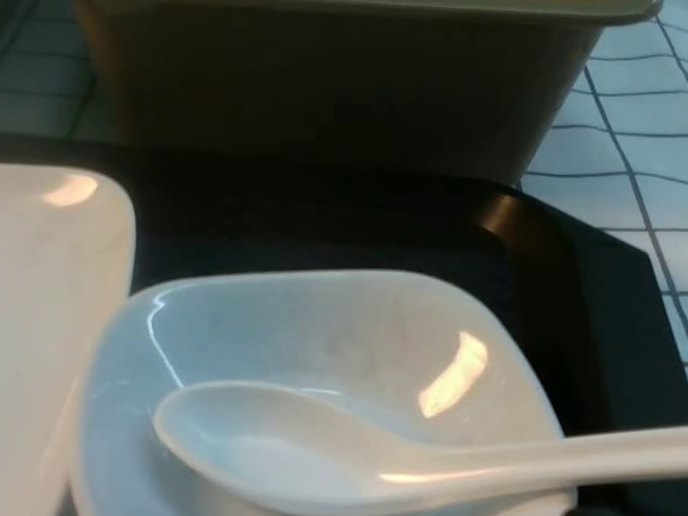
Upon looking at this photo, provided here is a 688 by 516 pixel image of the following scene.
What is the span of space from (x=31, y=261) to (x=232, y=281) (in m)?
0.07

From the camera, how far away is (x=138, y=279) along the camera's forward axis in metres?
0.36

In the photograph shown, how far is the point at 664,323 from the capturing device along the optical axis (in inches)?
12.90

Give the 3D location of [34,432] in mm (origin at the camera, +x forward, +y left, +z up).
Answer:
(291, 89, -50)

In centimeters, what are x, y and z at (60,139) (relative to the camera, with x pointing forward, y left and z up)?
(41.3, 11.3, 4.7)

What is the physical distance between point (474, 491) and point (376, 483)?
0.094ft

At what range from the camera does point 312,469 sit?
0.29 metres

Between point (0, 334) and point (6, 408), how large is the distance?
3.3 centimetres

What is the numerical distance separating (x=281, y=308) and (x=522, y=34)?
134 mm

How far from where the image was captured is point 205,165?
16.36 inches

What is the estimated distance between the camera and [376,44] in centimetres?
37.4

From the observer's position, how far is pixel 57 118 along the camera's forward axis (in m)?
0.46

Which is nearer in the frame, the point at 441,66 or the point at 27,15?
the point at 441,66

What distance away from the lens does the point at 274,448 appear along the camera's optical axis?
0.30m

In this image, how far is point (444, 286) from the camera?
320 mm

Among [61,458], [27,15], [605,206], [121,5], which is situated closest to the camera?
[61,458]

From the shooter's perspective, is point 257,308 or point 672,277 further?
point 672,277

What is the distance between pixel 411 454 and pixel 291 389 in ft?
0.16

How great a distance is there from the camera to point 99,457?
0.27 m

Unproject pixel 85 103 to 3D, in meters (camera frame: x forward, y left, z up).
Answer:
(0.473, 0.118, 0.070)

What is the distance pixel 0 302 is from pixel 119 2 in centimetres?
11.3

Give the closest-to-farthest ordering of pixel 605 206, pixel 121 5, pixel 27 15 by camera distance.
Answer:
1. pixel 121 5
2. pixel 605 206
3. pixel 27 15

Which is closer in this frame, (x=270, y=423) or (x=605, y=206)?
(x=270, y=423)
